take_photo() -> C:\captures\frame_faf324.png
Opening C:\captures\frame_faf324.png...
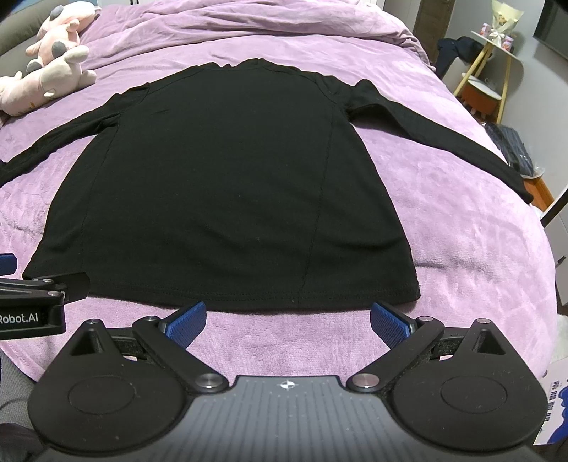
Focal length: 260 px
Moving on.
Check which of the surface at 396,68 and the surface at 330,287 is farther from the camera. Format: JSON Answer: {"result": "surface at 396,68"}
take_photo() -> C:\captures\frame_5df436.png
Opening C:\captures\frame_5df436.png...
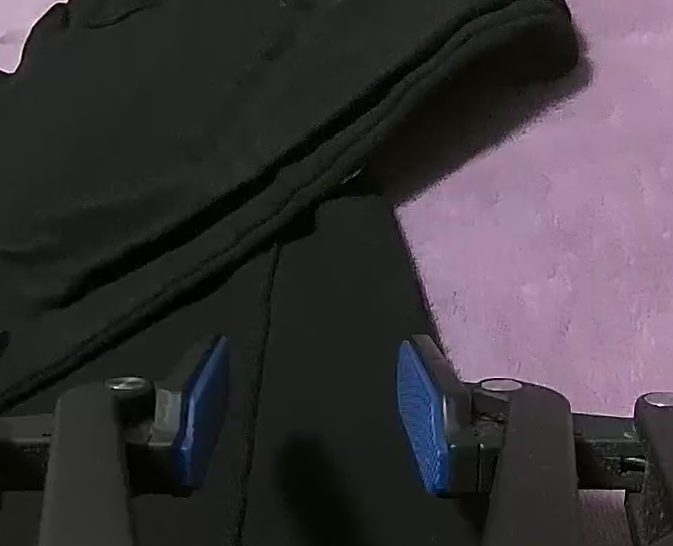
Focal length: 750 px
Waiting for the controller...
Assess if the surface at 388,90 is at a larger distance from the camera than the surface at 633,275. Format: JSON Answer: {"result": true}
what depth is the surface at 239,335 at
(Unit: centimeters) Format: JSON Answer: {"result_cm": 21.5}
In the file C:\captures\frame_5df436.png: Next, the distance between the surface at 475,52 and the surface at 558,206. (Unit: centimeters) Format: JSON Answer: {"result_cm": 5.1}
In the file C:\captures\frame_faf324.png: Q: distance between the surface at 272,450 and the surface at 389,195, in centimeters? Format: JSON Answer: {"result_cm": 29.6}
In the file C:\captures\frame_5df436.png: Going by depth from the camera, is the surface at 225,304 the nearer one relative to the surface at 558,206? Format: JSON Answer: {"result": false}
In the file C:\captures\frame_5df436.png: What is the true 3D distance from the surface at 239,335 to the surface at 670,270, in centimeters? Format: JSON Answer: {"result_cm": 11.9}
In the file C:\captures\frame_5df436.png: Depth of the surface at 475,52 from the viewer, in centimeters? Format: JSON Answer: {"result_cm": 20.4}
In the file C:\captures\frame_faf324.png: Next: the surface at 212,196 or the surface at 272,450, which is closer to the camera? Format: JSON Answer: {"result": "surface at 272,450"}
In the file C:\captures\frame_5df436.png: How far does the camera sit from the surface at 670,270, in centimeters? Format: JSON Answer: {"result_cm": 15.9}
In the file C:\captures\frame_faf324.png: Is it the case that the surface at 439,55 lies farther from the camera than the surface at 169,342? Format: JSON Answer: {"result": true}
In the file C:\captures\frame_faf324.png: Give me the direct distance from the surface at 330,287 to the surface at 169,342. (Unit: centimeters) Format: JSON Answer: {"result_cm": 18.2}
